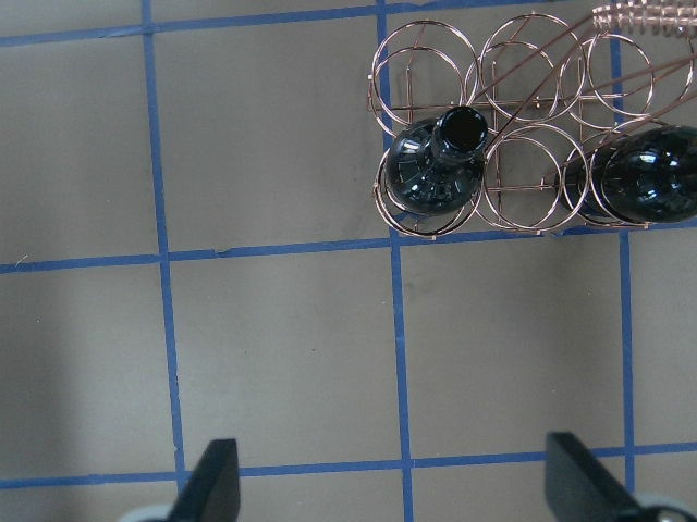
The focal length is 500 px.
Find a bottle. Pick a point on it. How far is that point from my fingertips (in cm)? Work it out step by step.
Where the fingertips would meet: at (389, 446), depth ≈ 16.0 cm
Bottle: at (443, 178), depth ≈ 34.1 cm
Forward = object depth - fingertip depth = 34.1 - 16.0 = 18.1 cm
Right of the fingertips ≈ 4.9 cm
Down from the fingertips ≈ -11.4 cm
Total distance = sqrt(forward^2 + right^2 + down^2) = sqrt(18.1^2 + 4.9^2 + (-11.4)^2) = 21.9 cm
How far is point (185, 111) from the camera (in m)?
0.52
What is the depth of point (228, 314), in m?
0.53
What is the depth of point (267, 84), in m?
0.52
